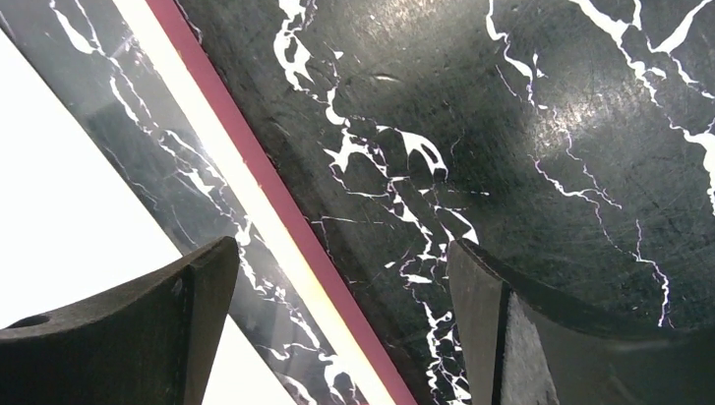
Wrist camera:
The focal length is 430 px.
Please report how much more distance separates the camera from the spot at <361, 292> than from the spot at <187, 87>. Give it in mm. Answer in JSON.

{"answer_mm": 42}

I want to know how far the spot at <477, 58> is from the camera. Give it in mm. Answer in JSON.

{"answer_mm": 178}

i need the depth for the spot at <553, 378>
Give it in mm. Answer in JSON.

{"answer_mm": 70}

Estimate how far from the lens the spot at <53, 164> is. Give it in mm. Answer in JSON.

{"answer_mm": 264}

